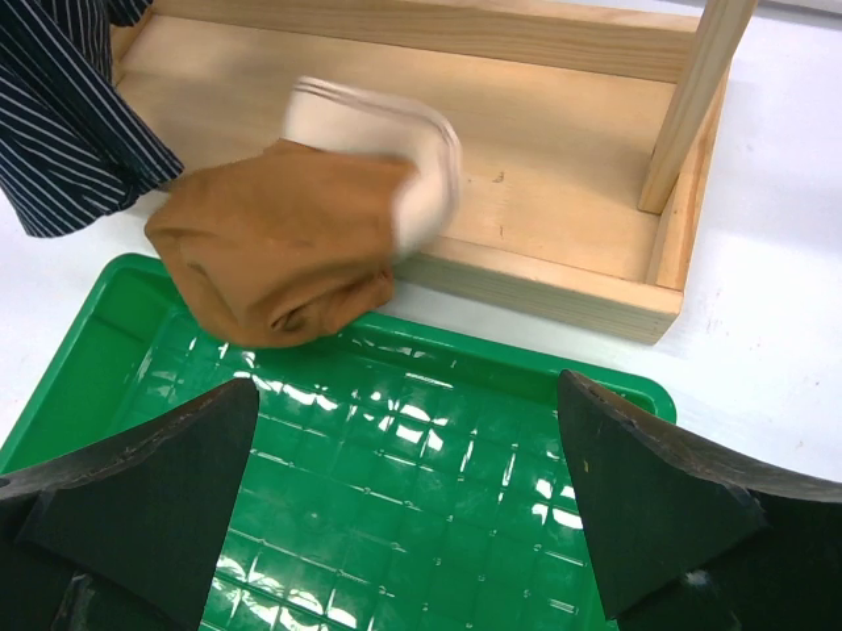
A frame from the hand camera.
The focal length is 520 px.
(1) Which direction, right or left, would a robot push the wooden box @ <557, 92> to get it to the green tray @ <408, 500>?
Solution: left
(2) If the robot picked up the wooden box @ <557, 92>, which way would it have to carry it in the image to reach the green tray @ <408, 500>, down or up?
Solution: down
